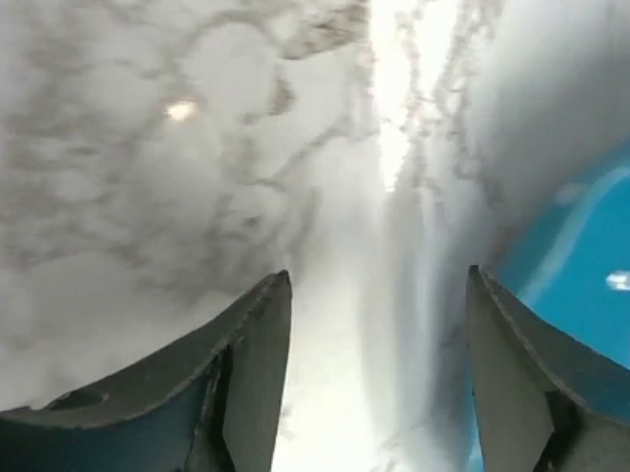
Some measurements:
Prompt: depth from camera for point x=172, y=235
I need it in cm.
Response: 14.1 cm.

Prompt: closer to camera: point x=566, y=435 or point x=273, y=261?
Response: Point x=566, y=435.

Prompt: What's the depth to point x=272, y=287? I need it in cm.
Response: 13.1 cm.

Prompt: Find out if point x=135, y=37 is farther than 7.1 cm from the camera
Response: Yes.

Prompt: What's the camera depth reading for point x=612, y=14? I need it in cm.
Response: 19.5 cm.

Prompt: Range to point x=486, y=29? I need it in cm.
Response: 17.0 cm.

